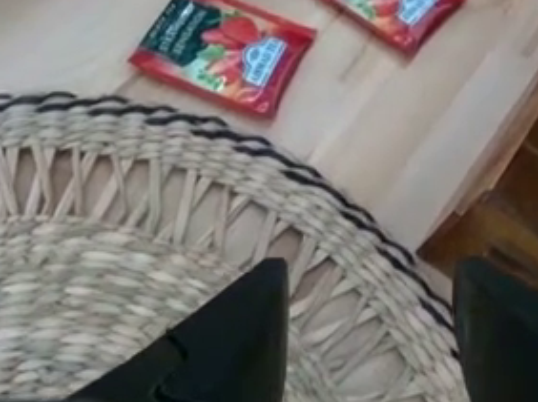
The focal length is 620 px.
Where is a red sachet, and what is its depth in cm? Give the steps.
Location: (220, 48)
Edges: (156, 21), (290, 77)
Apparent size = sqrt((290 - 156)^2 + (77 - 21)^2) = 145 px
Actual size: about 7.3 cm
Depth = focal length * actual size / apparent size = 620 * 7.3 / 145 = 31.2 cm
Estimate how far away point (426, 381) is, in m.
0.25
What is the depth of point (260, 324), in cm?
7.8
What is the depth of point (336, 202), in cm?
27.9
